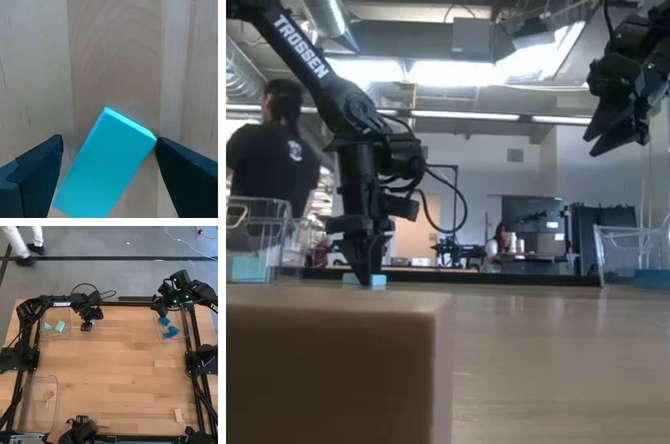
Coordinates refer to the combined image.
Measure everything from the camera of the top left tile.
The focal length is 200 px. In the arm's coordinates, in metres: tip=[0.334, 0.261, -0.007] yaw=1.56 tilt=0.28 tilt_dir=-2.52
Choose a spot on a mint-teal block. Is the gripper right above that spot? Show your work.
Mint-teal block: at (105, 163)
Where the gripper would land: (110, 145)
Gap right in the picture ~ -0.002 m
Gap up in the picture ~ -0.006 m
Picture right, in the arm's axes = (cos(yaw), sin(yaw)) = (cos(1.56), sin(1.56)) = (0.011, 1.000)
Picture up, in the arm's axes = (-sin(yaw), cos(yaw)) = (-1.000, 0.011)
Move = gap right * picture right + gap up * picture up = -0.002 * (0.011, 1.000) + (-0.006) * (-1.000, 0.011) = (0.006, -0.002) m
Goal = tip + move = (0.334, 0.261) + (0.006, -0.002) = (0.340, 0.259) m
Distance to move = sqrt(0.006**2 + (-0.002)**2) = 0.006 m
Lined up (within 0.02 m)? 0.006 < 0.02, so yes
